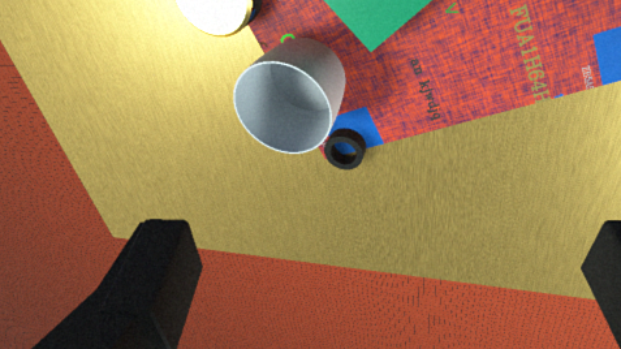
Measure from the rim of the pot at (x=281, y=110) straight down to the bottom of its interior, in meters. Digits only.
0.08
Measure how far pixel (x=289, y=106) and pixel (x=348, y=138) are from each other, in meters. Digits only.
0.08
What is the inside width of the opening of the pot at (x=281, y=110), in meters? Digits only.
0.10
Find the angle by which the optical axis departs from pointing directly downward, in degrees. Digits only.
43
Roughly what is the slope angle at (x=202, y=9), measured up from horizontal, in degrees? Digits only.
0
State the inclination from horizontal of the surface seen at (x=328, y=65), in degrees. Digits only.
84
